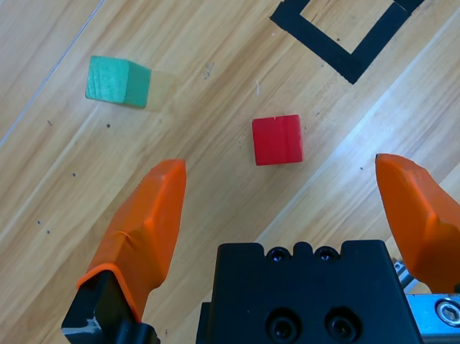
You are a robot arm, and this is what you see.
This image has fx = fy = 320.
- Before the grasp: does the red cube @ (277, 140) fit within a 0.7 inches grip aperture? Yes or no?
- no
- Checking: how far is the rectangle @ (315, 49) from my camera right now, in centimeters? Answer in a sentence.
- In this image, the depth of the rectangle @ (315, 49) is roughly 30.5 centimeters.
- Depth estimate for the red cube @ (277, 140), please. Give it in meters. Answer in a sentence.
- Relative to the camera, the red cube @ (277, 140) sits at a depth of 0.271 meters.
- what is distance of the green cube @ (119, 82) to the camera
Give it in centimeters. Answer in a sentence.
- The camera sees the green cube @ (119, 82) at a depth of 29.1 centimeters.
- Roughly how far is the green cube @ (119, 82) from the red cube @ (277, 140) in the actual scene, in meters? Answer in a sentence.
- Taking depth into account, the green cube @ (119, 82) and the red cube @ (277, 140) are 0.154 meters apart.
